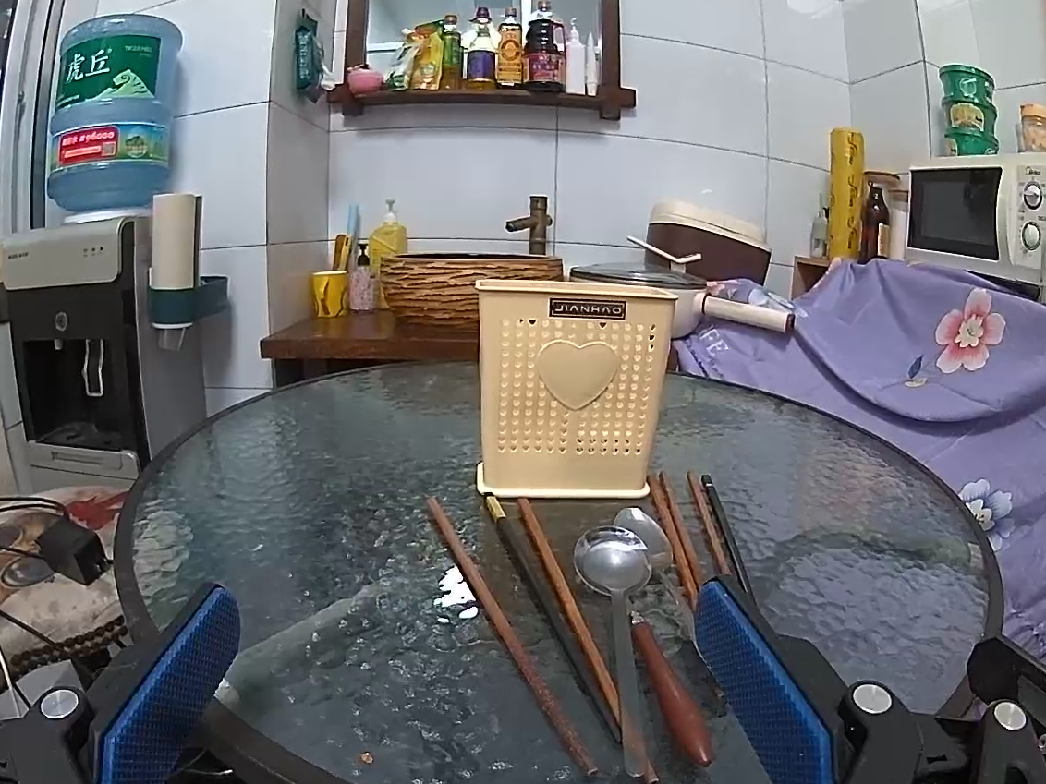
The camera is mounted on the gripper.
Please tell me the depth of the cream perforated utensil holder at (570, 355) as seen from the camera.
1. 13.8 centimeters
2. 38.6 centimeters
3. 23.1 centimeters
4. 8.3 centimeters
2

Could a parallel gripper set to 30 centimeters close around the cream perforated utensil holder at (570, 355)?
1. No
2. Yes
2

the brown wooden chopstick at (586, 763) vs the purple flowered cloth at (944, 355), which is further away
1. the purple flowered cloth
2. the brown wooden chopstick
1

